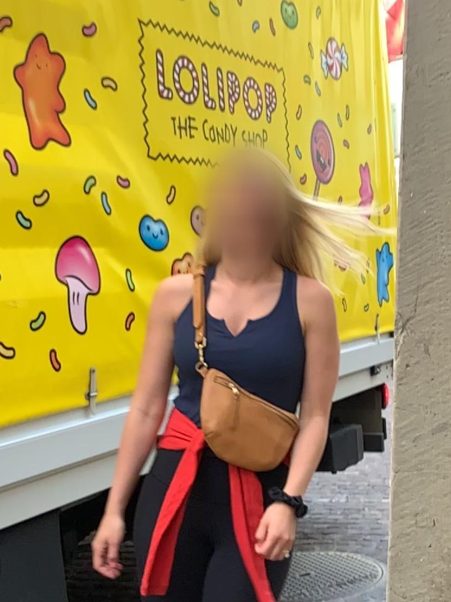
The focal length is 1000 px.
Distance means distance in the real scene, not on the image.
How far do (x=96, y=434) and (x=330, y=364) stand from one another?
110 centimetres

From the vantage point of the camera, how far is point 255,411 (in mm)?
2051

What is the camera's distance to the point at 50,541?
9.39 ft

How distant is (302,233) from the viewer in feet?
7.09

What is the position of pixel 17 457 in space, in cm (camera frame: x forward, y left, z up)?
(269, 55, -42)

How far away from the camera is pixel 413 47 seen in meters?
1.18

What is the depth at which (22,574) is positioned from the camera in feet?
8.99

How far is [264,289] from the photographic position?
215 centimetres

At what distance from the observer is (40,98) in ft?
9.33

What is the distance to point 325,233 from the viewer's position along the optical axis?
2200mm

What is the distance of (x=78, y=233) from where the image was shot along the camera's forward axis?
117 inches

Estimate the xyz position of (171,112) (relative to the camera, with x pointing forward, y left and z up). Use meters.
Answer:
(3.41, 0.18, 0.64)

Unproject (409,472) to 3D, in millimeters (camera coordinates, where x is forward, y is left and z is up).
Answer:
(1130, -212, -197)
